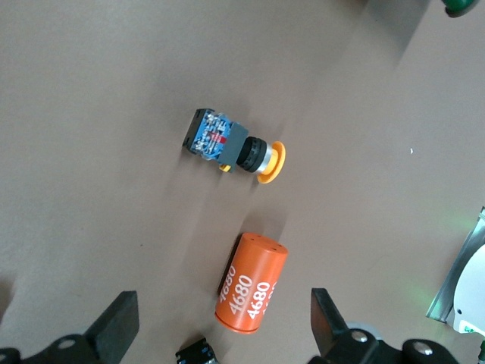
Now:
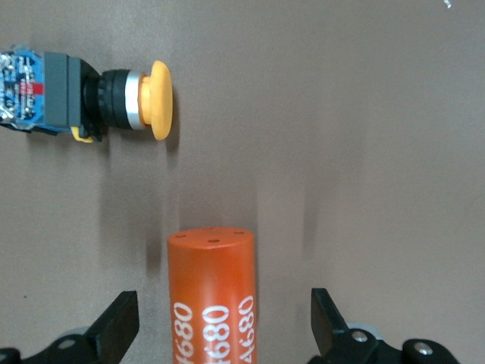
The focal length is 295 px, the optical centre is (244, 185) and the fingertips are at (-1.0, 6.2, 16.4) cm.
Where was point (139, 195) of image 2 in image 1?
[227, 204]
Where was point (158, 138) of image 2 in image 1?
[262, 182]
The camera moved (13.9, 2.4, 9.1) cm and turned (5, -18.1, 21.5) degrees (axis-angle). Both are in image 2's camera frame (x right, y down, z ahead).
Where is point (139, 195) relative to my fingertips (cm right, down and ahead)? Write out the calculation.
In image 1: (227, 204)
Lens distortion: small
With the camera's turn undone = (227, 204) rotated by (-5, 18.1, -21.5) degrees = (334, 218)
Shift in x = 334 - 139 = 195 px
Pixels from centre = 334 - 244 = 90 px
Depth = (focal length · move right - pixels from centre · move ahead) / shift = (295 · 13.9 - 90 · 9.1) / 195 = (4100.5 - 819) / 195 = 3281.5 / 195 = 16.8 cm
Right of the camera = (x - centre x) · depth / focal length = (139 - 244) · 16.8 / 295 = -6.0 cm
Down from the camera = (y - centre y) · depth / focal length = (195 - 185) · 16.8 / 295 = 0.6 cm
From the fingertips = (right, down, depth) - fingertips = (-6.0, 0.6, 16.8) - (-1.0, 6.2, 16.4) = (-5.0, -5.6, 0.4) cm
Is that point where the fingertips would close? no
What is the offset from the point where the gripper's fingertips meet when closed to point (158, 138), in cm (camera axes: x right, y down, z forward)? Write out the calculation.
In image 1: (262, 182)
Lens distortion: small
With the camera's turn undone = (262, 182) rotated by (-5, 18.1, -21.5) degrees = (361, 183)
Shift in x = 361 - 158 = 203 px
Pixels from centre = 361 - 244 = 117 px
Depth = (focal length · move right - pixels from centre · move ahead) / shift = (295 · 13.9 - 117 · 9.1) / 203 = (4100.5 - 1064.7) / 203 = 3035.8 / 203 = 15.0 cm
Right of the camera = (x - centre x) · depth / focal length = (158 - 244) · 15.0 / 295 = -4.4 cm
Down from the camera = (y - centre y) · depth / focal length = (138 - 185) · 15.0 / 295 = -2.4 cm
From the fingertips = (right, down, depth) - fingertips = (-4.4, -2.4, 15.0) - (-1.0, 6.2, 16.4) = (-3.4, -8.6, -1.4) cm
Is that point where the fingertips would close? no
